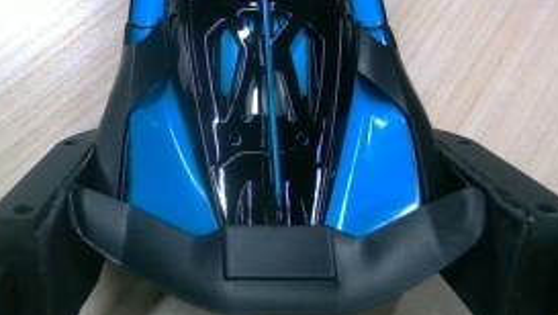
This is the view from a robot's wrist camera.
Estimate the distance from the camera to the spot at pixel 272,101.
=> 7.5 centimeters.
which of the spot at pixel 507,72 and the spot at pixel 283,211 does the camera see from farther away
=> The spot at pixel 507,72.
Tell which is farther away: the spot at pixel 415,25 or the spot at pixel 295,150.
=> The spot at pixel 415,25.
